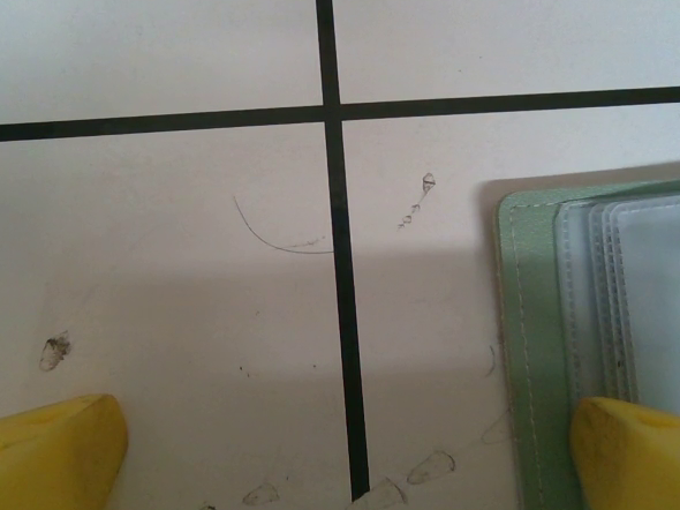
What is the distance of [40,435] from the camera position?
7.2 cm

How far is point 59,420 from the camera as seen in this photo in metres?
0.077

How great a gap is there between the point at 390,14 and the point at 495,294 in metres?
0.069

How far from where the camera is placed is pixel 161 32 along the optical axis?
4.09 inches

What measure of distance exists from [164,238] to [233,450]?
0.048m

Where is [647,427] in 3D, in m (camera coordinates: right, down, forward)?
(0.052, 0.029, 0.076)

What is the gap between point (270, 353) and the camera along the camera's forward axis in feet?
0.320

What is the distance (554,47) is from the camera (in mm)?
107

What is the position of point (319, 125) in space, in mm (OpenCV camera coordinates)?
(-5, -29, 103)

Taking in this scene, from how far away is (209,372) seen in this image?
9.7cm

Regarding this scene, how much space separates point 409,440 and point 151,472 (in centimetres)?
5.4

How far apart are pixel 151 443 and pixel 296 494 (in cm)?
3.2

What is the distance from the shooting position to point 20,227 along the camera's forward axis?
3.88 inches

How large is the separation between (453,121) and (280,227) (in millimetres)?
46

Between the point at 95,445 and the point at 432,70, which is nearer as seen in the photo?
the point at 95,445

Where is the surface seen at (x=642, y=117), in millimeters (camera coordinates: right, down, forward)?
(71, -32, 106)

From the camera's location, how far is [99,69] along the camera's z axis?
103mm

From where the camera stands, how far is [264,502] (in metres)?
0.094

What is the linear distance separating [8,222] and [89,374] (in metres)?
0.038

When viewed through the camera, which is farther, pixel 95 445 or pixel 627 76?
pixel 627 76
